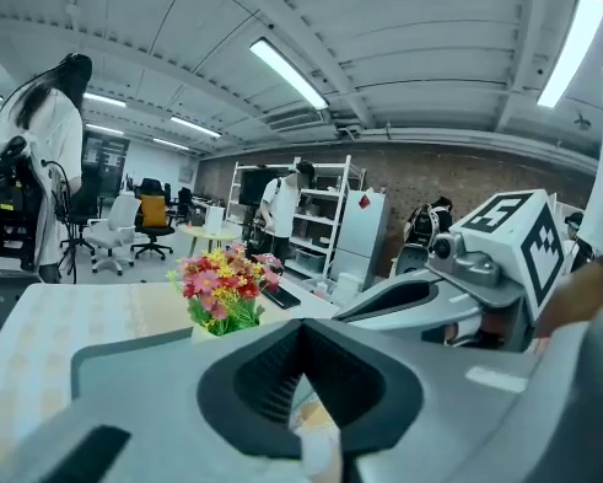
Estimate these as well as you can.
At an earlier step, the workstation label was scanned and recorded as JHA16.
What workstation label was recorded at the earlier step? The label was JHA16.
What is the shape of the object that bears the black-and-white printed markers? The object bearing the printed markers is shaped like a cube.
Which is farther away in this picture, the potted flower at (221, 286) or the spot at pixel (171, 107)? spot at pixel (171, 107)
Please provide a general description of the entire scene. The photo shows a wide-angle view of an indoor workspace with office chairs, metal shelving and several people standing in the room. In the foreground, gripper equipment is positioned over a table covered with a checked cloth, near a bunch of colourful flowers. Long ceiling lights run overhead, and a brick wall is visible at the back.
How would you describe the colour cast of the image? A cool, bluish-green tint.
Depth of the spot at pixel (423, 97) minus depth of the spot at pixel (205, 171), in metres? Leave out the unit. -3.40
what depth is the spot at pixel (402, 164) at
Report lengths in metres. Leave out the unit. 2.58
